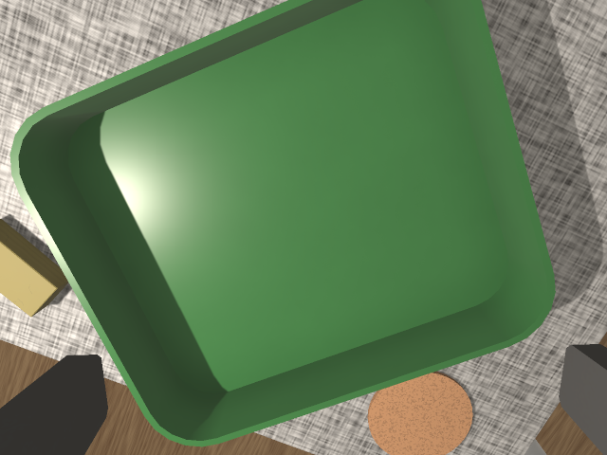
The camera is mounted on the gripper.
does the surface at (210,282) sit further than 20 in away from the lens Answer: No.
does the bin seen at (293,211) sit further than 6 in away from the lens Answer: Yes.
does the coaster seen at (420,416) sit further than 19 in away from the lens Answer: No.
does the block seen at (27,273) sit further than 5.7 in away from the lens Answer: Yes.
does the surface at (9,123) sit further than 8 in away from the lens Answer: Yes.
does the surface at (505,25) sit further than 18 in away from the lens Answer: No.
